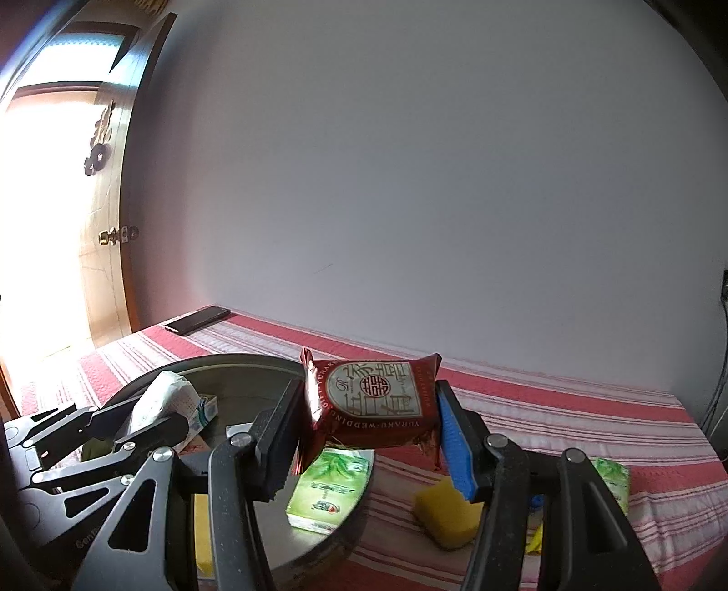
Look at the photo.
Out of the spot at pixel x=457, y=247 and the spot at pixel x=370, y=300, which is closer in? Answer: Looking at the spot at pixel x=457, y=247 and the spot at pixel x=370, y=300, what sits nearer the lens is the spot at pixel x=457, y=247.
Depth-wise, which is further back, the spot at pixel x=163, y=193 or the spot at pixel x=393, y=540? Answer: In terms of distance to the camera, between the spot at pixel x=163, y=193 and the spot at pixel x=393, y=540 the larger belongs to the spot at pixel x=163, y=193.
How far is the spot at pixel x=457, y=247 located from the spot at pixel x=163, y=193 in metres? Answer: The spot at pixel x=457, y=247 and the spot at pixel x=163, y=193 are 0.851 m apart.
Say whether the spot at pixel x=292, y=510 sits closer to the lens than the spot at pixel x=492, y=233 does. Answer yes or no. Answer: yes
Would the spot at pixel x=260, y=87 be more than 0.82 m from the camera in this shot? Answer yes or no. Answer: no
Measure the straight-line distance from the spot at pixel x=292, y=510 to the spot at pixel x=260, y=87. Measure in metres. Answer: Going straight from the spot at pixel x=292, y=510 to the spot at pixel x=260, y=87 covers 0.727 m.
